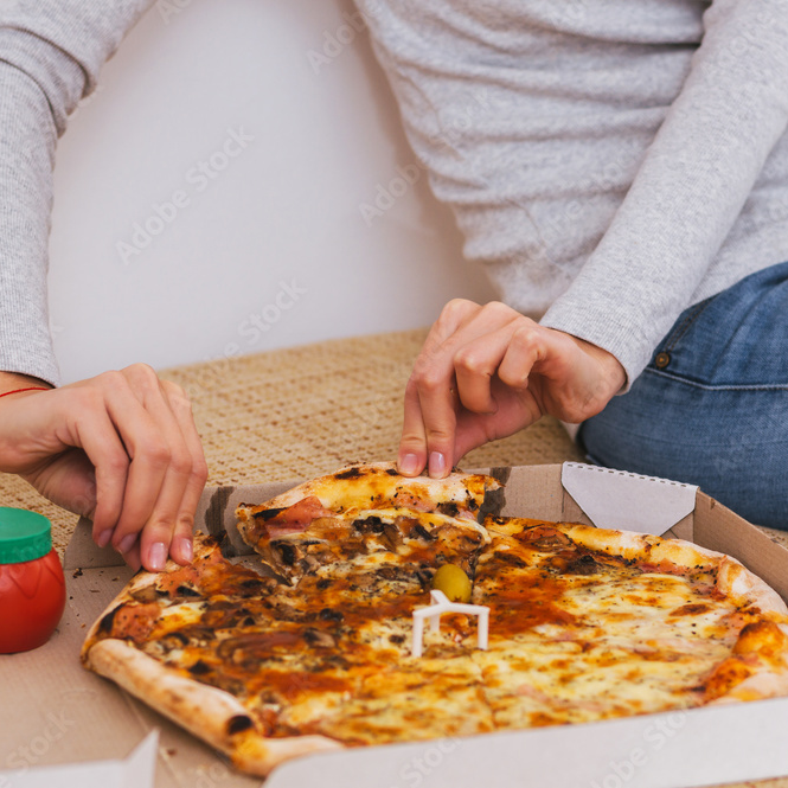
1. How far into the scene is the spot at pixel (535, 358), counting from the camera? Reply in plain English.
Somewhere near 81.2 cm.
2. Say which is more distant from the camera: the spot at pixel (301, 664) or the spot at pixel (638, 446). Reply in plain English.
I think the spot at pixel (638, 446).
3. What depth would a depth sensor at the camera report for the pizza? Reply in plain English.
Maybe 71.0 cm.
